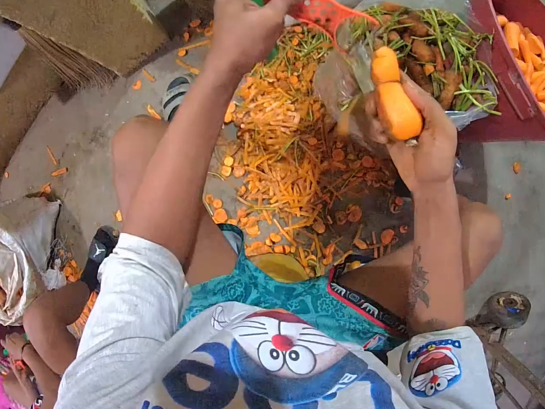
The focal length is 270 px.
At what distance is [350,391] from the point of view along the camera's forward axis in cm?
19.7

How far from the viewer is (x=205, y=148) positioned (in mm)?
261

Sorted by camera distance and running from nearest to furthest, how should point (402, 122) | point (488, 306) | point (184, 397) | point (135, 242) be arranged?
point (184, 397)
point (402, 122)
point (135, 242)
point (488, 306)

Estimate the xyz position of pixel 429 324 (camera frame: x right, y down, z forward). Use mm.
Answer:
(211, 159, 285)

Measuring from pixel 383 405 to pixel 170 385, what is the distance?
7.45 inches

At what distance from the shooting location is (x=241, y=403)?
0.578 feet

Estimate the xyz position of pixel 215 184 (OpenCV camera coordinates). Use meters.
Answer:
(-0.180, -0.065, 0.832)

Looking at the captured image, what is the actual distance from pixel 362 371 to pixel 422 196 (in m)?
0.200

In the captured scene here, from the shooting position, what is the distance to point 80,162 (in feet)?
2.668

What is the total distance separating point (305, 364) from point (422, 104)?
0.948 feet

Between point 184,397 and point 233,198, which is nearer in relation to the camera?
point 184,397

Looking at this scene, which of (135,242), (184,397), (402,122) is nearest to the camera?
(184,397)

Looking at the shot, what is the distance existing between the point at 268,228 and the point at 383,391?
0.665 metres

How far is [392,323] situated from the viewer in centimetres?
36.7

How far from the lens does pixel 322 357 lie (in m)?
0.243

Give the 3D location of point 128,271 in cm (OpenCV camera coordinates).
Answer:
(-14.9, 6.5, 23.7)

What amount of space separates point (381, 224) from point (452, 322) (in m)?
0.586

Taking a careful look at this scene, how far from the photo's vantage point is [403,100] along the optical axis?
8.72 inches

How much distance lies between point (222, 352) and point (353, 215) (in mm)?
693

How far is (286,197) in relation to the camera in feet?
2.688

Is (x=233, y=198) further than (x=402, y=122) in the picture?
Yes

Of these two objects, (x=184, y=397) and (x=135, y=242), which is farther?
(x=135, y=242)

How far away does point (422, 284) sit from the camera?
0.290 meters
